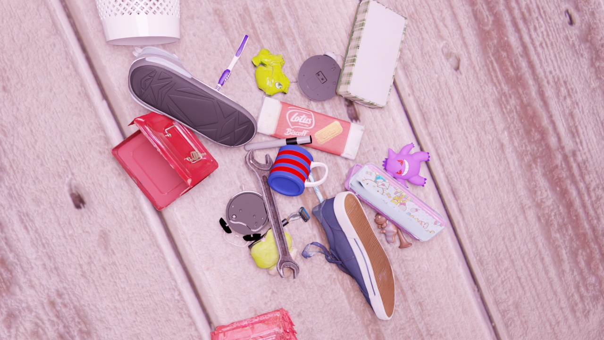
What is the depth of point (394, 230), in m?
0.92
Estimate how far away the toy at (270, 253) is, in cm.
89.6
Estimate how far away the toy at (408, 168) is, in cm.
93.9
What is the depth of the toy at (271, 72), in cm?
89.9
